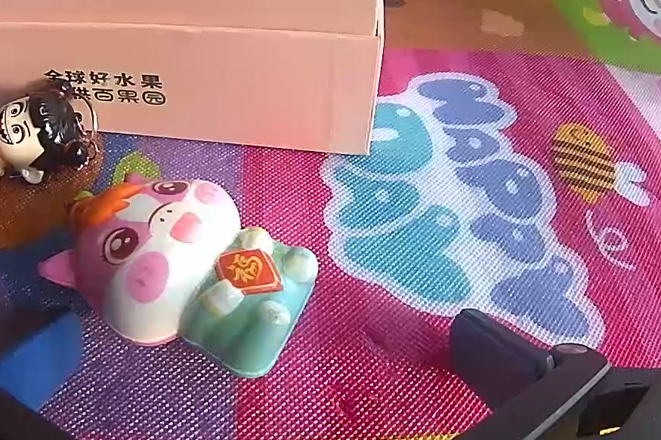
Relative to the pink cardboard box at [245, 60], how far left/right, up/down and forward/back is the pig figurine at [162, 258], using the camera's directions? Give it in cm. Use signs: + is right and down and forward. -1.8, 5.8, -5.5
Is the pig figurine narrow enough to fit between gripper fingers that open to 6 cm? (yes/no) yes
